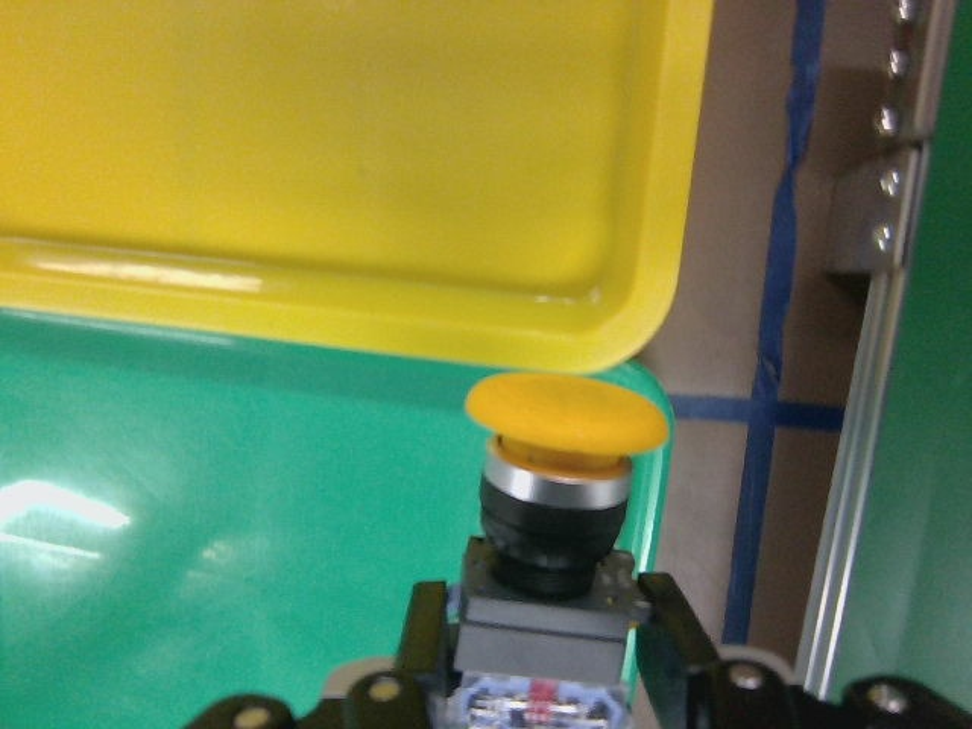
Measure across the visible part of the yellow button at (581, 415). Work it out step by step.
Actual size ~ 4.2 cm
Edges: (466, 409), (666, 421)
Size in the image = sqrt((666 - 466)**2 + (421 - 409)**2) = 200 px
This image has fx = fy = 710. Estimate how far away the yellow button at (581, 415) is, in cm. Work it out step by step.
Depth = focal length * actual size / size in the image = 710 * 4.2 / 200 = 14.9 cm
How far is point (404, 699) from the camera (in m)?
0.106
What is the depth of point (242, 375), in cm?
30.0
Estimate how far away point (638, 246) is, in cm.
24.1
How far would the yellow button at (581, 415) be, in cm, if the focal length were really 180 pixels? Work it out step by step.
Depth = focal length * actual size / size in the image = 180 * 4.2 / 200 = 3.8 cm
